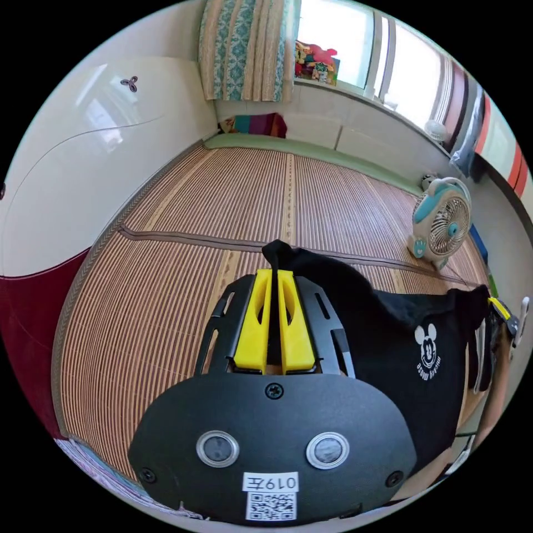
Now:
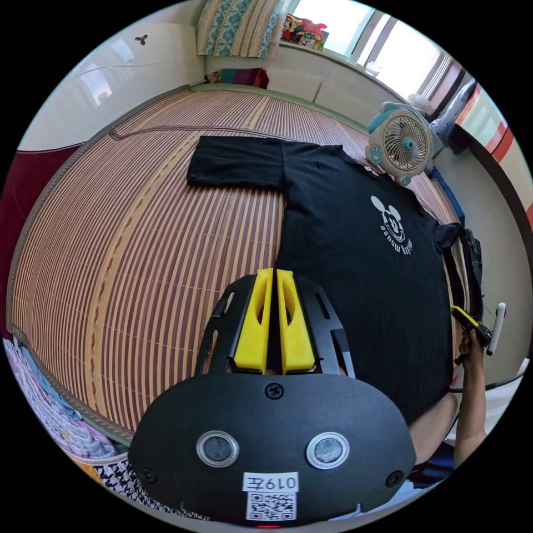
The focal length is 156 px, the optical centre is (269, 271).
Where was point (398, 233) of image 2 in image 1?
[430, 359]
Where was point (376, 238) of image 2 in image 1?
[409, 384]
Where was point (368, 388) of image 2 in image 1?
on the gripper
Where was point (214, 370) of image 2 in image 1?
on the gripper
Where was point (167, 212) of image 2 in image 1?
hidden
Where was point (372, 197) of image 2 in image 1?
[415, 330]
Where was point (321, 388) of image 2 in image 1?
on the gripper
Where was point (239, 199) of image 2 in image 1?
hidden
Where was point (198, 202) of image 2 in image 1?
hidden
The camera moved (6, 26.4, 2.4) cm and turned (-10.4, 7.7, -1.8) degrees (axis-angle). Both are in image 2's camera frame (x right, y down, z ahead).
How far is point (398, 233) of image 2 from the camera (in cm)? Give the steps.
Match in image 1: (430, 359)
Lens distortion: too large to triangulate
Depth by eye ≈ 27.2 cm
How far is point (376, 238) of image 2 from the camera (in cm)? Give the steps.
Match in image 1: (409, 384)
Lens distortion: too large to triangulate
Depth by eye ≈ 24.3 cm
